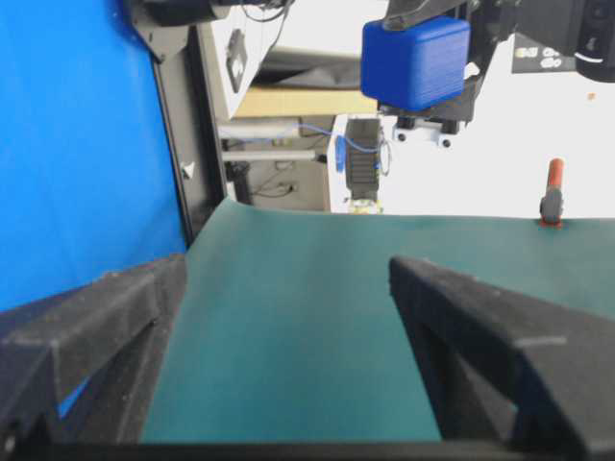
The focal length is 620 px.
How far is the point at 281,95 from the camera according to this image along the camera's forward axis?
2355 mm

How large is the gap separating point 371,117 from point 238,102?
1.36 metres

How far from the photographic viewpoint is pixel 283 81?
7.780 ft

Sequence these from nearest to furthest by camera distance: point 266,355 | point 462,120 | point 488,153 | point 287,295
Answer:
point 462,120 → point 266,355 → point 287,295 → point 488,153

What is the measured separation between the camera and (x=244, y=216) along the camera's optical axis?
3.192 ft

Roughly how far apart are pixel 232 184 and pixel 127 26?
1.82 metres

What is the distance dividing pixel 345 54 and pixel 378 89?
2201mm

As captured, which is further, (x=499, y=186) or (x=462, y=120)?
(x=499, y=186)

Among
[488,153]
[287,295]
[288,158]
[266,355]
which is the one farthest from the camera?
[488,153]

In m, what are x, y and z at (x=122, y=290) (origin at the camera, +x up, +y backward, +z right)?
(-0.010, -0.119, -0.035)

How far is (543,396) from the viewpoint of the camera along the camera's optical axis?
86 mm

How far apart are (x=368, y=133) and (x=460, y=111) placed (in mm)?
2097

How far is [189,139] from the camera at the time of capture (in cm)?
86.7

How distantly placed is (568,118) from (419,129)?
2453 mm

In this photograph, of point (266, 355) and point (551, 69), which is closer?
point (266, 355)

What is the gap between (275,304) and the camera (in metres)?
0.78

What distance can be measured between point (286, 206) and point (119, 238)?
2.07 m

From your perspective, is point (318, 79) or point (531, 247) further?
point (318, 79)

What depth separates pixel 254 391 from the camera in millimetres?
652

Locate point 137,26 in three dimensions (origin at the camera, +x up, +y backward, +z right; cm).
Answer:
(22.7, -66.8, -17.7)

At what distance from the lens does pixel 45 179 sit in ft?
1.80

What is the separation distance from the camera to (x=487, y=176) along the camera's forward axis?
2.74 metres

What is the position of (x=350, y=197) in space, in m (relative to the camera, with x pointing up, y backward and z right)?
(0.159, -2.434, 0.183)
